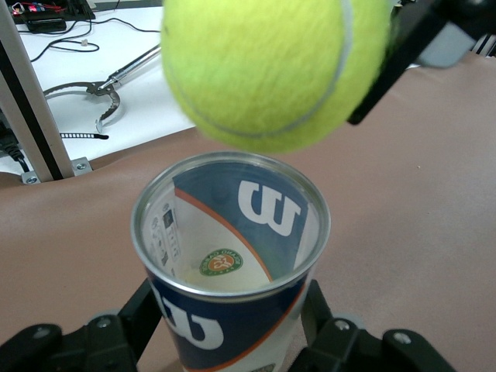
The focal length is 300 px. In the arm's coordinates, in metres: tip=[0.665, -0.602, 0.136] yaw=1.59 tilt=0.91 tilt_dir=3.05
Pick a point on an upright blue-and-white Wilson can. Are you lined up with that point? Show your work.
Upright blue-and-white Wilson can: at (232, 263)
Spot straight below the gripper: below the image
Gap right in the image ≈ -0.001 m
Gap up in the image ≈ 0.024 m
Image right, in the arm's axes = (cos(yaw), sin(yaw)) = (cos(1.59), sin(1.59)) = (-0.019, 1.000)
Image up, in the arm's axes = (-sin(yaw), cos(yaw)) = (-1.000, -0.019)
Move = gap right · image right + gap up · image up = -0.001 · (-0.019, 1.000) + 0.024 · (-1.000, -0.019) = (-0.024, -0.001) m
Goal = tip + move = (0.665, -0.602) + (-0.024, -0.001) = (0.641, -0.603) m
Length of the move = √((-0.024)² + (-0.001)²) = 0.024 m
Lined up (within 0.02 m)? 0.024 ≥ 0.02, so no
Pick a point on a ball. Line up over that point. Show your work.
Ball: at (271, 70)
Spot straight below the gripper: below the image
Gap right in the image ≈ 0.004 m
Gap up in the image ≈ 0.021 m
Image right, in the arm's axes = (cos(yaw), sin(yaw)) = (cos(1.59), sin(1.59)) = (-0.019, 1.000)
Image up, in the arm's axes = (-sin(yaw), cos(yaw)) = (-1.000, -0.019)
Move = gap right · image right + gap up · image up = 0.004 · (-0.019, 1.000) + 0.021 · (-1.000, -0.019) = (-0.021, 0.004) m
Goal = tip + move = (0.665, -0.602) + (-0.021, 0.004) = (0.644, -0.598) m
Length of the move = √((-0.021)² + 0.004²) = 0.021 m
Lined up before the move (within 0.02 m)? 0.021 ≥ 0.02, so no
